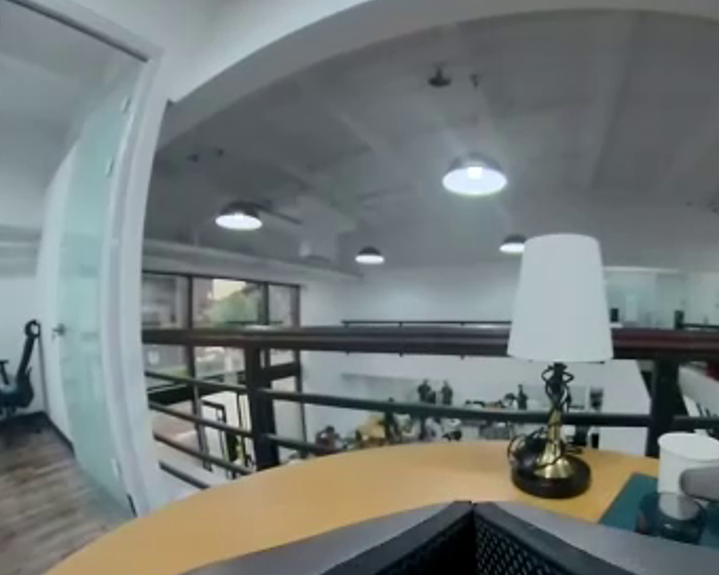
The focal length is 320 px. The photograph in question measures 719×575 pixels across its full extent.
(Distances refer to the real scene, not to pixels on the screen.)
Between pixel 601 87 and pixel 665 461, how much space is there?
12.535 ft

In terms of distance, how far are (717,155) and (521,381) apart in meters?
4.86

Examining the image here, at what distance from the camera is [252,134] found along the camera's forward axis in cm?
384.7

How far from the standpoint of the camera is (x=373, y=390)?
6.34 m

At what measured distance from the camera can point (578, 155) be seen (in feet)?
11.84

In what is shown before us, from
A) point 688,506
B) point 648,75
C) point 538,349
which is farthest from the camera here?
point 648,75

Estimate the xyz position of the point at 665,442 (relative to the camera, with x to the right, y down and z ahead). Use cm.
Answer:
(29.0, 14.6, 19.3)

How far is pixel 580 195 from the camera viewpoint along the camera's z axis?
4.59 metres

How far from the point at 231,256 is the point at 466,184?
3672mm

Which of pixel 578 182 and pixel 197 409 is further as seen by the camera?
pixel 197 409

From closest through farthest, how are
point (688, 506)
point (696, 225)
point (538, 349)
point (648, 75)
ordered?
point (688, 506)
point (538, 349)
point (648, 75)
point (696, 225)

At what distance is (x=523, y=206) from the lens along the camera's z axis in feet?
16.60

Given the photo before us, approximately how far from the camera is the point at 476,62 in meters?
2.61

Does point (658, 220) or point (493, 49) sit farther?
point (658, 220)

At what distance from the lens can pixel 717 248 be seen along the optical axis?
11.120 feet

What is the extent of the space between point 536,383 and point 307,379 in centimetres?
477.5

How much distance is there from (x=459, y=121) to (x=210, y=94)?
2.78m

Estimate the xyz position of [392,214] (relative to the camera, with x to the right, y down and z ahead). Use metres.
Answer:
(0.567, -1.351, 6.008)

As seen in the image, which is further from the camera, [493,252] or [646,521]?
[493,252]

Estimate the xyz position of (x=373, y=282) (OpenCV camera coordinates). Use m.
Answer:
(0.258, -0.106, 6.374)

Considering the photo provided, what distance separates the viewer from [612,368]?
4.06 m

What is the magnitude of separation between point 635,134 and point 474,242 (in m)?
3.12

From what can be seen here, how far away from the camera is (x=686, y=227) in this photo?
3.70 m
